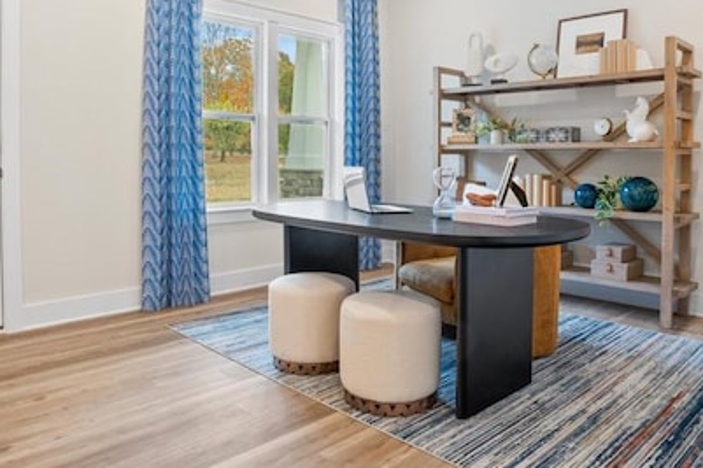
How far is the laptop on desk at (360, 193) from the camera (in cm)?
286.1
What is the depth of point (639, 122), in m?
3.664
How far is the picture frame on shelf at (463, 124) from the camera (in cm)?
464.5
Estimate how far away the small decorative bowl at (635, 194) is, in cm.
364.3
